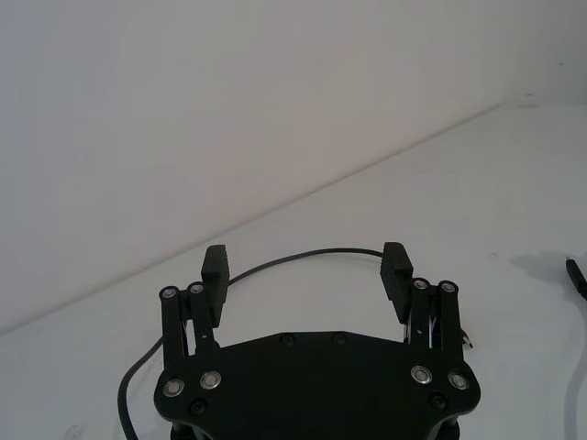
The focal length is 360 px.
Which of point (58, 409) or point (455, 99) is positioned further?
point (455, 99)

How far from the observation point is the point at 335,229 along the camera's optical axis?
0.44 meters

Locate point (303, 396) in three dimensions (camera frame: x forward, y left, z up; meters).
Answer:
(0.095, -0.003, -0.046)

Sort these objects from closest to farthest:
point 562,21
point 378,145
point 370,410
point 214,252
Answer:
1. point 370,410
2. point 214,252
3. point 378,145
4. point 562,21

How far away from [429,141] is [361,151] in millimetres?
157

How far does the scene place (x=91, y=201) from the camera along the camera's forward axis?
0.38 m

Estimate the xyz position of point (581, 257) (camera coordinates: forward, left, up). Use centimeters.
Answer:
(34.2, -27.7, -3.4)

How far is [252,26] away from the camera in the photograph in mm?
408

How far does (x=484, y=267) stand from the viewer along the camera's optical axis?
34.7 cm

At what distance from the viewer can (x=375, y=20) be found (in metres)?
0.50

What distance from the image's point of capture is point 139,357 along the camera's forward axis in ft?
1.10

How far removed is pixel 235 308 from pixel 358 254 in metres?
0.14

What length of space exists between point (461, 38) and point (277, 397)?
2.224 feet

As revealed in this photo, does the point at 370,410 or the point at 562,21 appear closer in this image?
the point at 370,410

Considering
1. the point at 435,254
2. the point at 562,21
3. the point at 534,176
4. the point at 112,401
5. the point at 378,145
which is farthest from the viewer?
the point at 562,21

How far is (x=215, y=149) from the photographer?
1.430 ft

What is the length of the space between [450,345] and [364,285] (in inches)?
8.95

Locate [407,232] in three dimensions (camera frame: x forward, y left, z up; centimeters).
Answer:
(41.1, -13.1, -1.3)

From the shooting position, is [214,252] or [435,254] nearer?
[214,252]

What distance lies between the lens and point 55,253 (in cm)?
38.2

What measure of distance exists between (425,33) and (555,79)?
45.2cm

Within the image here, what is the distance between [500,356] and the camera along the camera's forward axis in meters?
0.26

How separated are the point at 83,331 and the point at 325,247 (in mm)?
272
